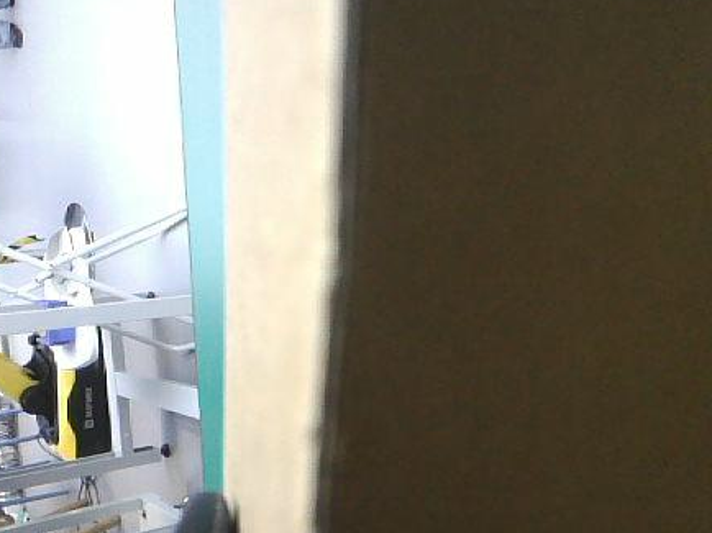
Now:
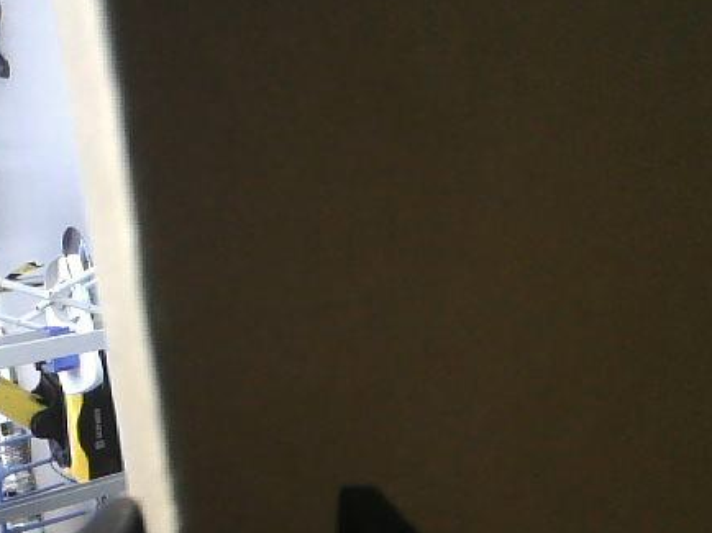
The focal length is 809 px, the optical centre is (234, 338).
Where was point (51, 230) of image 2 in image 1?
[54, 205]
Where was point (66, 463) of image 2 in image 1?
[53, 440]
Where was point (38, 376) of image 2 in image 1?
[31, 350]
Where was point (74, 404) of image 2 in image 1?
[66, 380]
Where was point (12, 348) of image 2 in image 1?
[10, 316]
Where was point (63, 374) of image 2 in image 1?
[57, 349]
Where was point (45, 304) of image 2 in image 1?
[44, 276]
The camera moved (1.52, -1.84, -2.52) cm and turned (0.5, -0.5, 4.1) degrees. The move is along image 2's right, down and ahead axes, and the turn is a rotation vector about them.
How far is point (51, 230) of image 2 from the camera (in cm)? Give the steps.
In image 1: (54, 205)
Lens distortion: small
Without the rotation = (54, 205) rotated by (-0.5, 0.5, -4.1) degrees = (53, 225)
Parallax in y = 225 − 230 = -5 px, too small to triangulate
Estimated depth ≈ 355.0 cm
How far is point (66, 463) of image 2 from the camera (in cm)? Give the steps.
In image 1: (53, 440)
Lens distortion: small
Without the rotation = (53, 440) rotated by (-0.5, 0.5, -4.1) degrees = (68, 459)
Parallax in y = 459 − 463 = -4 px, too small to triangulate
Estimated depth ≈ 320.1 cm
